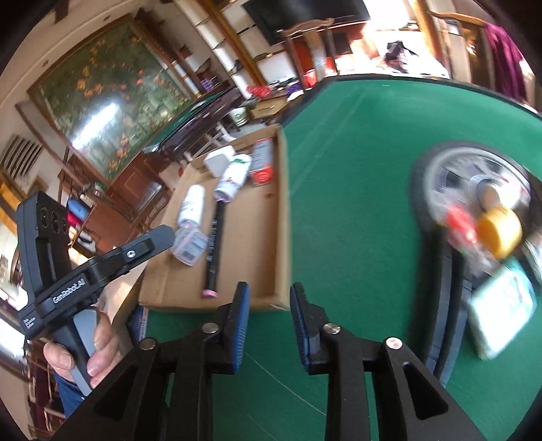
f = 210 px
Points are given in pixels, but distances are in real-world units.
Next, the distance between point (155, 99) and point (312, 160).
Answer: About 3.11 meters.
Next, the distance between point (266, 66) and point (215, 182).
Answer: About 2.69 meters.
Next, the distance between point (169, 169) and point (215, 210).
Answer: About 2.34 meters.
Compute the depth of point (266, 66) in camera coordinates.
Answer: About 2.06 meters.
Along the viewing direction, how far away is point (104, 140)?
Answer: About 1.92 meters.
Between point (155, 99) and point (215, 210), which is further from where the shot was taken?
Answer: Point (155, 99).
Depth of point (215, 182) minus depth of point (312, 160)?
Answer: About 0.06 meters.
